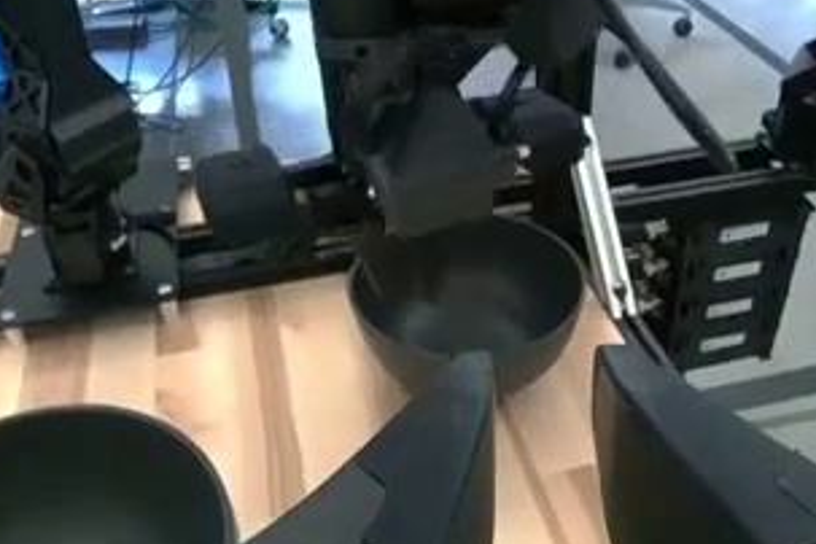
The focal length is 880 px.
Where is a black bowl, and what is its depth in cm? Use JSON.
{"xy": [469, 289], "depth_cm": 61.0}
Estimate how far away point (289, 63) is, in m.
2.964
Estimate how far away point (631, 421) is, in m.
0.086
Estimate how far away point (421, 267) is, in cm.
60.0
